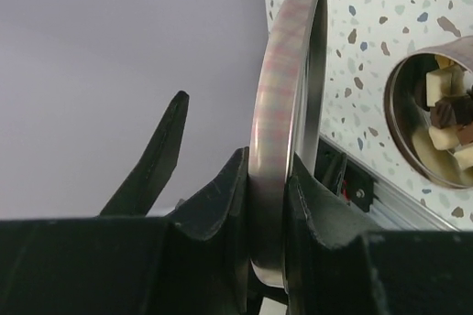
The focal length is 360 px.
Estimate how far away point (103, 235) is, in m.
0.033
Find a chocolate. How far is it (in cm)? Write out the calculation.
Location: (452, 111)
Endpoints: (451, 96), (455, 125)
Size in pixels = √((455 − 451)² + (125 − 96)²) = 29 px
Physical size ≈ 2.8 cm
Depth = focal length × physical size / size in pixels = 360 × 2.8 / 29 = 34.8 cm
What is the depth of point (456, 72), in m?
0.357
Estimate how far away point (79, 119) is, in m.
0.690
